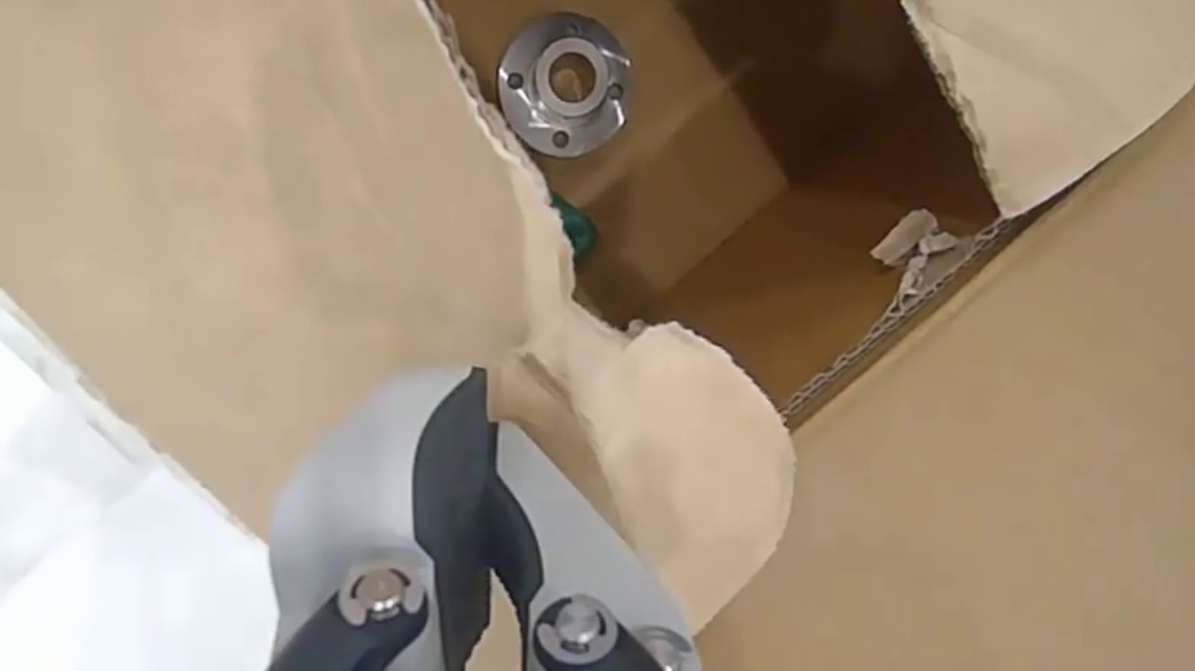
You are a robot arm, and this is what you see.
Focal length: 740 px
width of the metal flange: 5.7 cm
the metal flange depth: 30.2 cm
